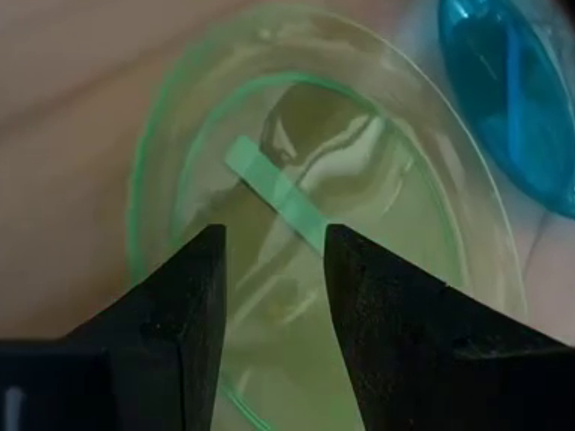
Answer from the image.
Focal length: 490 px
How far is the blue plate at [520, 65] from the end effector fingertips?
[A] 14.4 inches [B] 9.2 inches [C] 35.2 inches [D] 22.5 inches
B
